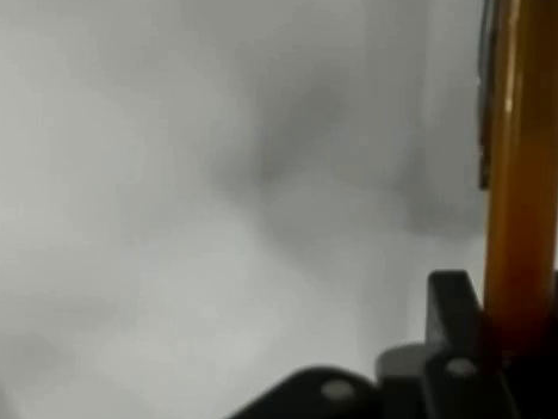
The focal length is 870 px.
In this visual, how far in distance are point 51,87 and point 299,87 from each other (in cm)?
5.6

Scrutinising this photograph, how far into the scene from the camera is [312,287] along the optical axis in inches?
8.32

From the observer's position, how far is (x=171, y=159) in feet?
0.67

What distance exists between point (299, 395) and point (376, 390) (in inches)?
0.43

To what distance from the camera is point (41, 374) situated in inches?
9.08

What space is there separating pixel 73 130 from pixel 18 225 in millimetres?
29

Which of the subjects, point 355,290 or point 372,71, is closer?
point 372,71

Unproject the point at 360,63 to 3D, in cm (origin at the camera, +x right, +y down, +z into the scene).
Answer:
(1.8, -3.2, 19.0)

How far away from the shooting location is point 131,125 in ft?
0.66

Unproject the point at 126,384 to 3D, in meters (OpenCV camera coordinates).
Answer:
(-0.039, 0.046, 0.229)

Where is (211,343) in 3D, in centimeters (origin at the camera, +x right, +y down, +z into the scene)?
(-1.7, 3.4, 22.1)

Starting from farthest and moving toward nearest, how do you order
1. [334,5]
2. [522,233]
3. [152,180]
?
[152,180], [334,5], [522,233]

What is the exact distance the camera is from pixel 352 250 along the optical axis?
0.678 ft

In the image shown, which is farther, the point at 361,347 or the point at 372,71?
the point at 361,347

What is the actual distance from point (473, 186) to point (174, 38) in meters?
0.07

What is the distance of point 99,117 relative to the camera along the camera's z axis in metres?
0.20

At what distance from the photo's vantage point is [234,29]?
0.19 meters

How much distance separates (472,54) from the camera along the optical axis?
18.6cm

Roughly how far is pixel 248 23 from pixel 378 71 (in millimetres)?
30

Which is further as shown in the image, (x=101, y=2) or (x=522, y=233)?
(x=101, y=2)

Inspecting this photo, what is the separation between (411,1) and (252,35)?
0.114 feet

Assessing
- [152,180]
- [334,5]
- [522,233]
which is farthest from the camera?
[152,180]

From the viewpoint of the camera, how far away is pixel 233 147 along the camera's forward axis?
0.20m
